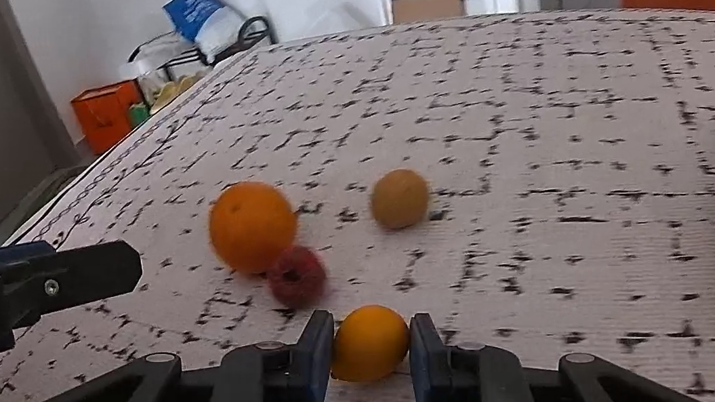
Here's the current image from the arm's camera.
Width-wise, the small red fruit at (298, 276) comes in at 0.022 meters.
The real-world width of the small brownish-yellow fruit at (400, 196) is close to 0.026 meters.
